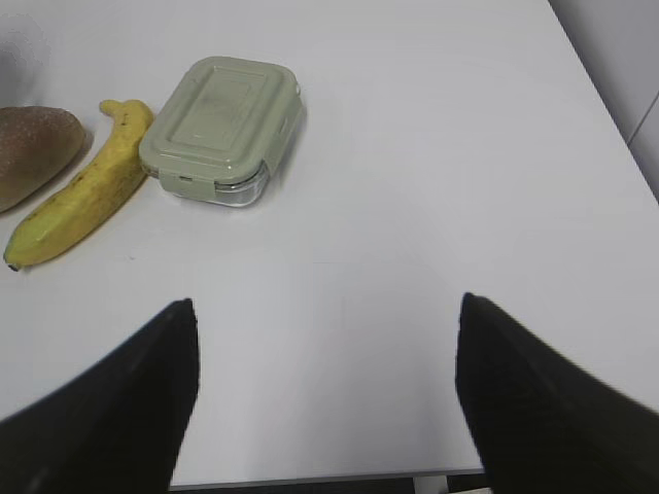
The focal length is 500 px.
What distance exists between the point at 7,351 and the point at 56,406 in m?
0.347

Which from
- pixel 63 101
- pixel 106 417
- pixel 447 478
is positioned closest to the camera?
pixel 106 417

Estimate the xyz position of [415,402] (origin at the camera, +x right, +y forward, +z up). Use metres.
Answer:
(0.054, 0.330, -0.114)

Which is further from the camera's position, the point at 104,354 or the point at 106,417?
the point at 104,354

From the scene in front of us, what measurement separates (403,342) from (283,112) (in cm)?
20.8

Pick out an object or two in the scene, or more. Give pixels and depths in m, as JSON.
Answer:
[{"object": "lunch box", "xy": [221, 129], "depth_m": 0.403}]

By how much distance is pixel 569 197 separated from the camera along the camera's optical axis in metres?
0.421

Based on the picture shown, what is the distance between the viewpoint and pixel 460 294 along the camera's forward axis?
1.227 ft

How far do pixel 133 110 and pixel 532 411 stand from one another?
0.448 meters

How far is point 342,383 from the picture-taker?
339 millimetres

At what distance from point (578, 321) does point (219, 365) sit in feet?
0.828

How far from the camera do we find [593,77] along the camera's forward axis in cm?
53.9

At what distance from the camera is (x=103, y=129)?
1.601 ft

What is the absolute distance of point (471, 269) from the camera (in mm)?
386

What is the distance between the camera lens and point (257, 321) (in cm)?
36.8

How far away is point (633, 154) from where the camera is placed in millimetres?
475

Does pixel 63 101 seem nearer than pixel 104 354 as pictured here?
No

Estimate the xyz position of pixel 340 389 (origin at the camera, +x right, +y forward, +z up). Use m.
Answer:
(0.005, 0.337, -0.108)
